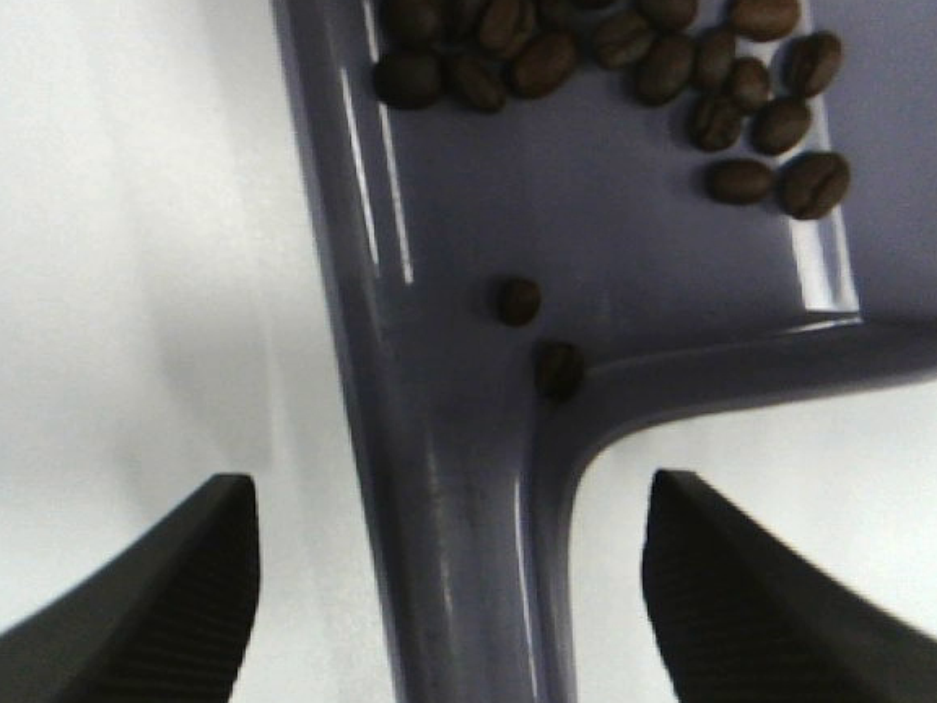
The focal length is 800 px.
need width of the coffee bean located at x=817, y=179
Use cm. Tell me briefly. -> Something like 1.1 centimetres.
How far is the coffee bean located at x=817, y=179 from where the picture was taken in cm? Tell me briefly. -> Maybe 13.1 centimetres.
